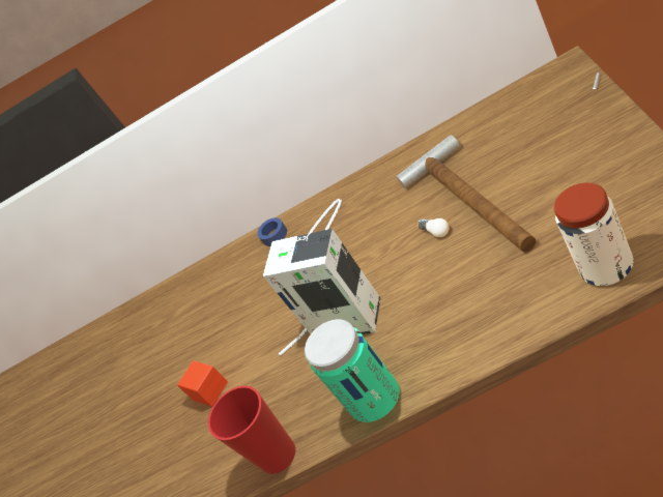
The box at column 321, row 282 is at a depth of 118 cm.
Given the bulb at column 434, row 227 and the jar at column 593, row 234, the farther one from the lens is the bulb.
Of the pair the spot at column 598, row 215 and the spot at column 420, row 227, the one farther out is the spot at column 420, row 227.
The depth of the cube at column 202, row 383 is 128 cm.
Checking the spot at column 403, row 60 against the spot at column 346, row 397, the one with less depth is the spot at column 346, row 397.
